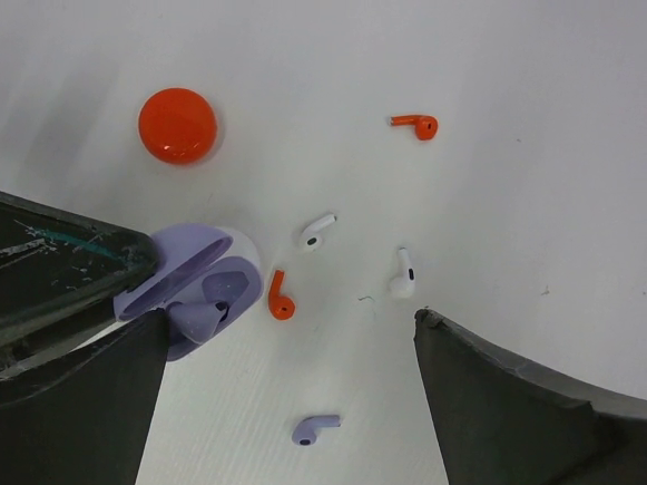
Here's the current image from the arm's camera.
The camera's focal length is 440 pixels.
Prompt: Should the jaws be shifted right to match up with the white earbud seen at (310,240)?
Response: Yep

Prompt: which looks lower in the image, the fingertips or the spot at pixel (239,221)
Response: The fingertips

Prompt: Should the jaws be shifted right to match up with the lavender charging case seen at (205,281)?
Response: Nope

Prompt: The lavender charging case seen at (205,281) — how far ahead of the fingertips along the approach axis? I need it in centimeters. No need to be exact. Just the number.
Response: 1

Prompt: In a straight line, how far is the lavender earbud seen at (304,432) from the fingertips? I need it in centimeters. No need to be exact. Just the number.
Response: 15

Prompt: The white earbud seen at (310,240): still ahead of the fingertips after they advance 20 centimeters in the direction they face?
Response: Nope

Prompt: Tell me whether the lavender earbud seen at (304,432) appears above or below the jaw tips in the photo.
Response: Below

